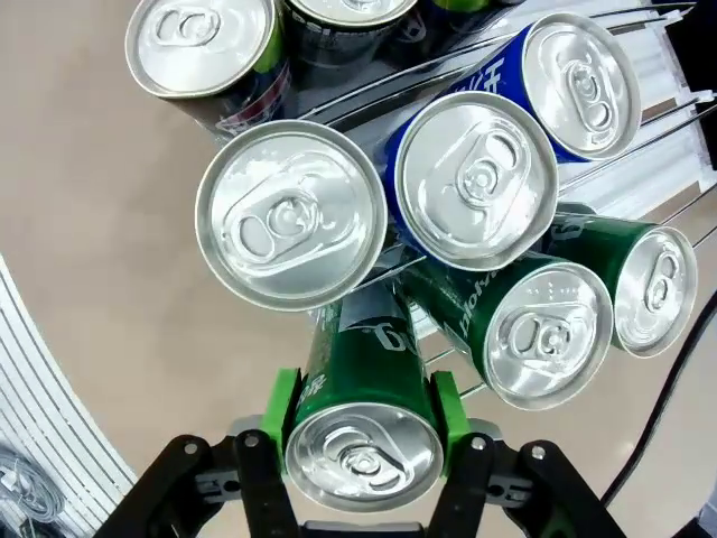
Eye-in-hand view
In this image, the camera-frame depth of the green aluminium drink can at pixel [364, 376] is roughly 12 centimetres.
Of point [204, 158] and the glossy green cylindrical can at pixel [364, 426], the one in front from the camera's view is the glossy green cylindrical can at pixel [364, 426].
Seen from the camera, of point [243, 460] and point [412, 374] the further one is point [412, 374].
